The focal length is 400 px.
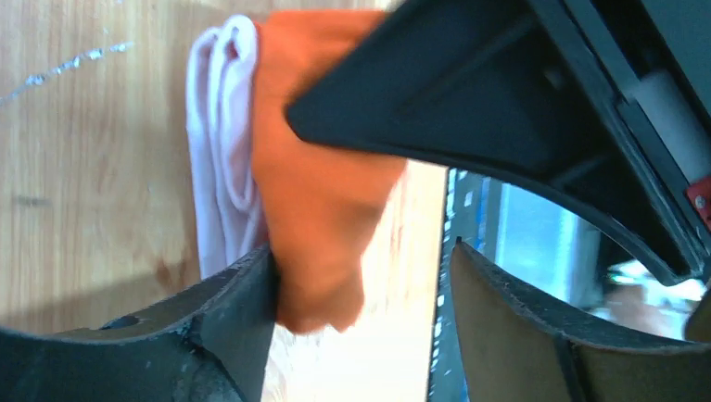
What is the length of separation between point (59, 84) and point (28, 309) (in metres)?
0.058

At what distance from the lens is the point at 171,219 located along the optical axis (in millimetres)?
131

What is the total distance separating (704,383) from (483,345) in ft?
0.217

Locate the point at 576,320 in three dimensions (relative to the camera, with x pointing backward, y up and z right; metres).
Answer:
(-0.078, -0.024, 0.044)

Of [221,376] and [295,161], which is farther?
[295,161]

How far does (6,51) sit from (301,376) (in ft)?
0.524

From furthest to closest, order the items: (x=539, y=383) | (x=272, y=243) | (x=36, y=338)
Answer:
(x=272, y=243), (x=539, y=383), (x=36, y=338)

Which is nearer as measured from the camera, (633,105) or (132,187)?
(633,105)

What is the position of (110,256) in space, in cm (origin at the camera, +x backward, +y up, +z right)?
(-11.7, -1.6, -7.1)

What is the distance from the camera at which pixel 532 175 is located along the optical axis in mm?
107

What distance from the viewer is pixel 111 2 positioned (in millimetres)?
111

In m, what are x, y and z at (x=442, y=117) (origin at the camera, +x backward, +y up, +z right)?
(-0.110, 0.023, 0.024)

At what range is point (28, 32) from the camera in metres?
0.098

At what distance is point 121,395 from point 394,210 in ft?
0.633

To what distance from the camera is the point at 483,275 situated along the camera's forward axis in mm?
106

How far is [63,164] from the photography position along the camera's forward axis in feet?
0.348

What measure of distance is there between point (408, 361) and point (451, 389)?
9.7 centimetres

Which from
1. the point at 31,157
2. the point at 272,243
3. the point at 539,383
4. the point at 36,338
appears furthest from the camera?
the point at 272,243

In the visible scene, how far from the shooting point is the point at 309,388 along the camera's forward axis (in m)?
0.193

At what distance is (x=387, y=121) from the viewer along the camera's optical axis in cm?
11.7

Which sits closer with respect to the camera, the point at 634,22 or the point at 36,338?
the point at 36,338

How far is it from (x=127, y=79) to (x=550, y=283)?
0.674 meters

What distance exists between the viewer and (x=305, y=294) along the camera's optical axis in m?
0.130
